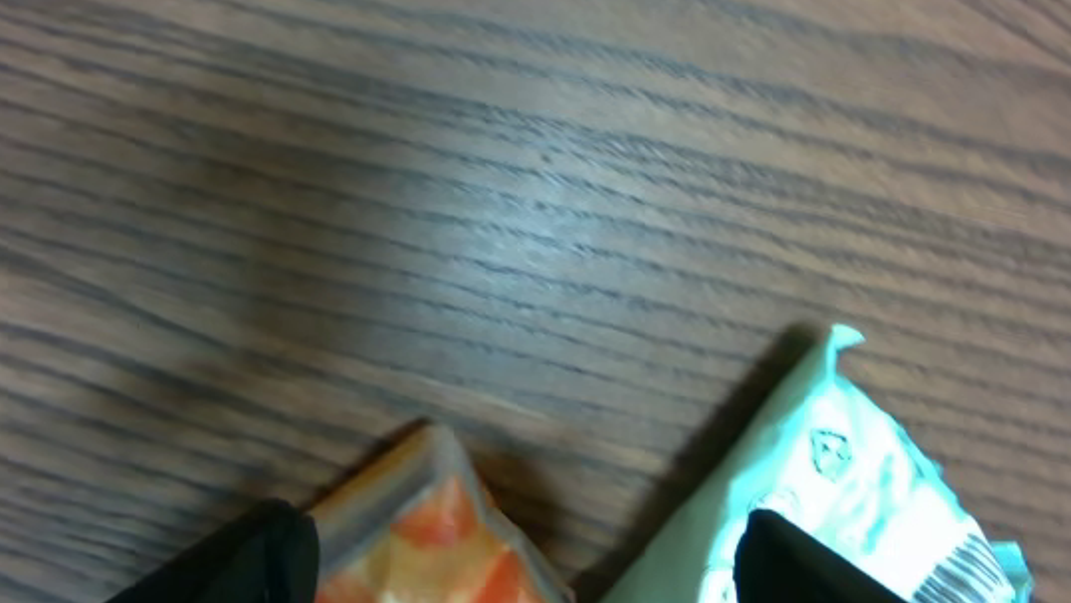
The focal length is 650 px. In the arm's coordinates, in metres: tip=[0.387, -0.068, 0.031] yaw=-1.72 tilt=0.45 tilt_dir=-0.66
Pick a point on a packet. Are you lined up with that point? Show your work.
Packet: pixel (444, 596)
Going straight down, the gripper lands at: (485, 487)
Gap right in the image ~ -0.008 m
Gap up in the image ~ -0.014 m
Image right, in the arm's axes = (cos(yaw), sin(yaw)) = (cos(-1.72), sin(-1.72)) = (-0.149, -0.989)
Image up, in the arm's axes = (-sin(yaw), cos(yaw)) = (0.989, -0.149)
Move = gap right * image right + gap up * image up = -0.008 * (-0.149, -0.989) + (-0.014) * (0.989, -0.149) = (-0.013, 0.010) m
Goal = tip + move = (0.387, -0.068) + (-0.013, 0.010) = (0.374, -0.058) m
Length of the move = sqrt((-0.013)**2 + 0.010**2) = 0.016 m
Lined up (within 0.02 m)? 0.016 < 0.02, so yes
